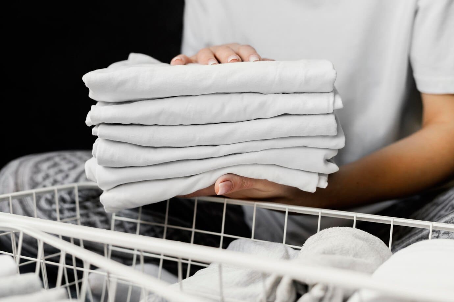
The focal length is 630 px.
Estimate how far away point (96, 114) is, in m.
0.57
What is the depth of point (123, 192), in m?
0.60
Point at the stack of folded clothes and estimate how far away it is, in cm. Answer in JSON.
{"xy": [210, 126], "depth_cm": 58.7}
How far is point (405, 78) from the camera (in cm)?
85.8
